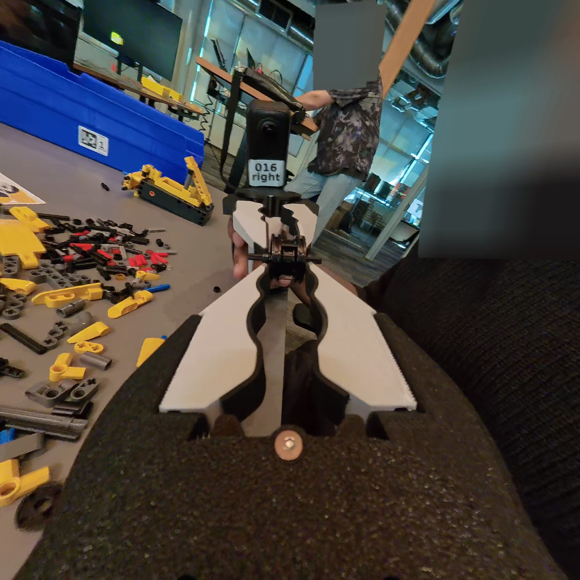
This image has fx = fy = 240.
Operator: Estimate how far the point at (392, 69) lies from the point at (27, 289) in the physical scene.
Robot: 310.2 cm.
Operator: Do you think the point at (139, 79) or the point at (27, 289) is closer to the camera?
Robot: The point at (27, 289).
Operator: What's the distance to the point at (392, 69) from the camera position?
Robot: 223.5 cm.
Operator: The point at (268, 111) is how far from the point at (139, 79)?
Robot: 617.5 cm.
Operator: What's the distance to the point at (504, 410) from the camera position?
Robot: 15.8 cm.
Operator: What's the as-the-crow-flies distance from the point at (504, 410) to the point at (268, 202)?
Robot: 24.8 cm.
